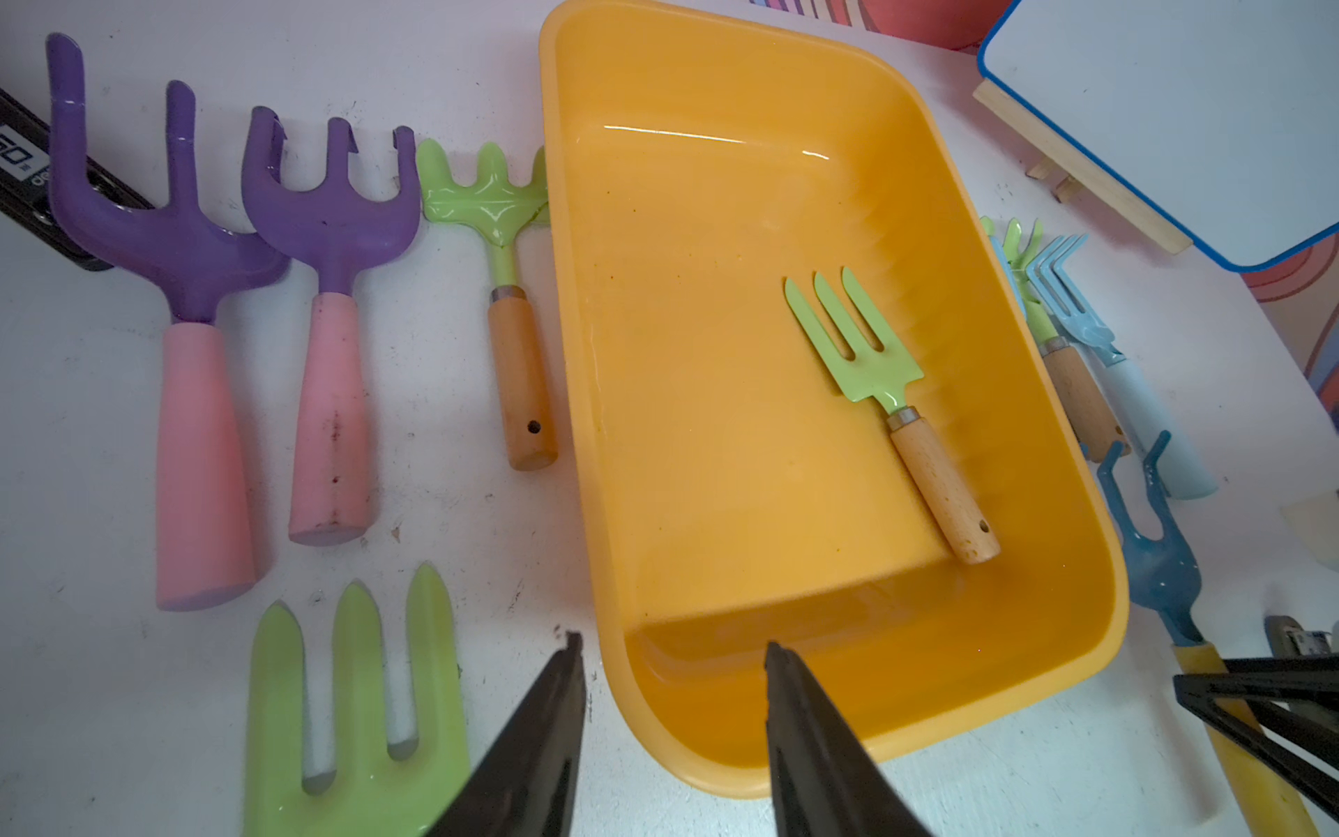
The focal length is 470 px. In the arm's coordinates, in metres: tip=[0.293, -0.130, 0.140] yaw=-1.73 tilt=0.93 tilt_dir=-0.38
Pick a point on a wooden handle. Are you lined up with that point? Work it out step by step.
Wooden handle: pixel (959, 518)
Spot straight below the gripper: (620, 664)
Error right in the picture: about 0.198 m
Error up in the picture: about 0.063 m
Picture right, in the arm's axes = (cos(yaw), sin(yaw)) = (cos(-1.73), sin(-1.73)) = (-0.159, -0.987)
Picture up, in the arm's axes = (-sin(yaw), cos(yaw)) = (0.987, -0.159)
Move = error right * picture right + error up * picture up = 0.198 * (-0.159, -0.987) + 0.063 * (0.987, -0.159) = (0.031, -0.205) m
New position = tip + move = (0.293, -0.130) + (0.031, -0.205) = (0.324, -0.335) m
Distance to move = sqrt(0.031^2 + (-0.205)^2) = 0.207 m
Lined up (within 0.02 m)? 0.207 >= 0.02, so no
